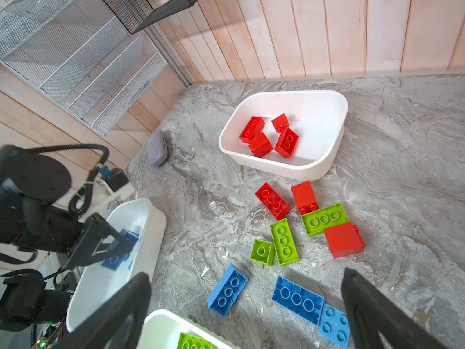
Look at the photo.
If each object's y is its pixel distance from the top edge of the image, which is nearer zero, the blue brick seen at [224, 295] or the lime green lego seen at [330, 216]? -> The lime green lego.
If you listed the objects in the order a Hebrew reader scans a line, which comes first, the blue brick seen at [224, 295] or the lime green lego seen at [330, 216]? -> The lime green lego.
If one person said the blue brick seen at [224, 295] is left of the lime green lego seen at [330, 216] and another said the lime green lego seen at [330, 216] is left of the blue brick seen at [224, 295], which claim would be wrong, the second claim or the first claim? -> The second claim.
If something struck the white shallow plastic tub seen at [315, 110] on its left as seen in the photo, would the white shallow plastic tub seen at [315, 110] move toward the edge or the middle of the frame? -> The edge.
